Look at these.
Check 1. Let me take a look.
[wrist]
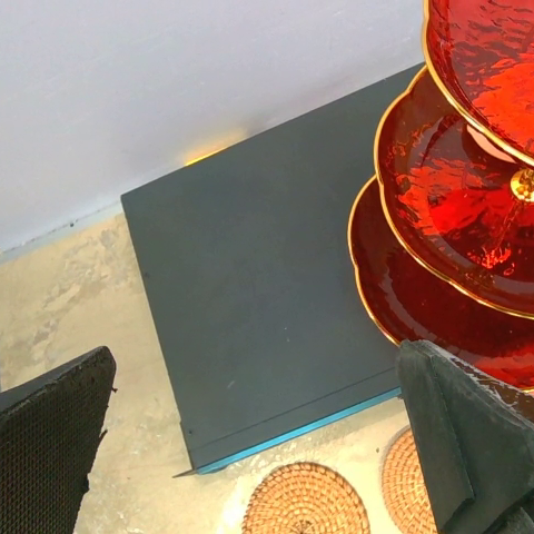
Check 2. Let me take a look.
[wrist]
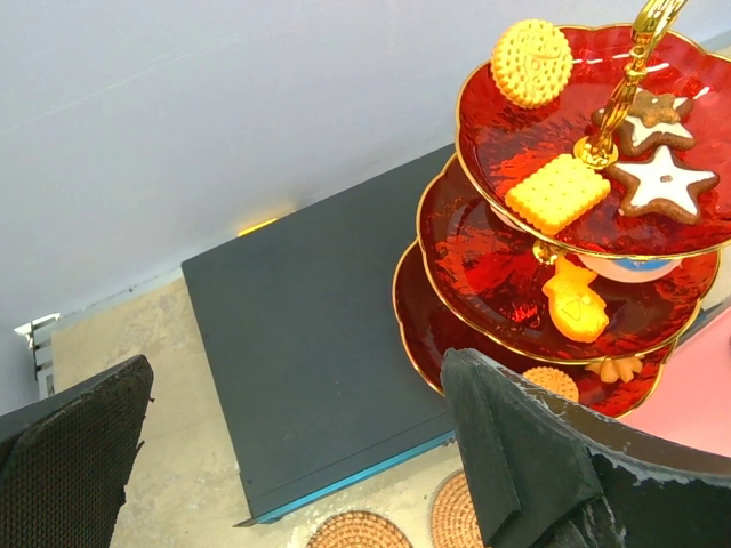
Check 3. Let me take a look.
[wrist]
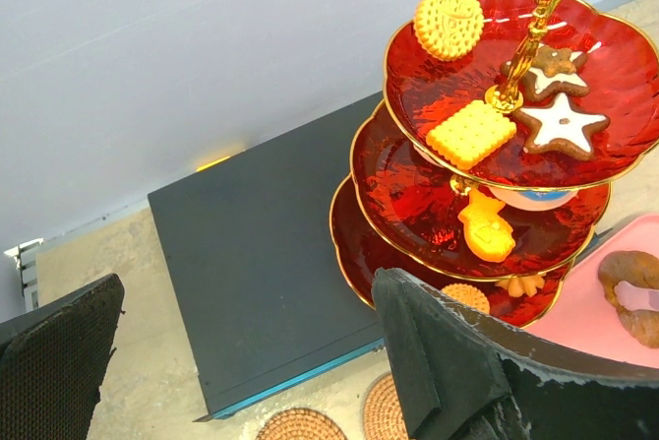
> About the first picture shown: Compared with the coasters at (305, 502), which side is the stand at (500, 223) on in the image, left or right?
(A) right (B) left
(A)
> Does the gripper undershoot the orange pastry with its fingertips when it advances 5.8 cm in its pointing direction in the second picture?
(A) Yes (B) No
(A)
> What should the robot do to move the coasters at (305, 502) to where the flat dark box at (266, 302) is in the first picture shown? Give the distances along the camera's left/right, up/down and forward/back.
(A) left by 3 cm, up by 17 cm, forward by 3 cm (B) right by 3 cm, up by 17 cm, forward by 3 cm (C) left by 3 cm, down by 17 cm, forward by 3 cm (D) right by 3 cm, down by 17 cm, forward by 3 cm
(A)
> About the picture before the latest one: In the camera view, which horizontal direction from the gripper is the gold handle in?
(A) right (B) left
(A)
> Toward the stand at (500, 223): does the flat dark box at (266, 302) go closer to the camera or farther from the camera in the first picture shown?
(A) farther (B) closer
(B)
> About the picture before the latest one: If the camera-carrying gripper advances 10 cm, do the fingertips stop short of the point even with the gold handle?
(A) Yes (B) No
(A)
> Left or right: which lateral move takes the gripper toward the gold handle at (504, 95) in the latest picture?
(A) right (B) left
(A)
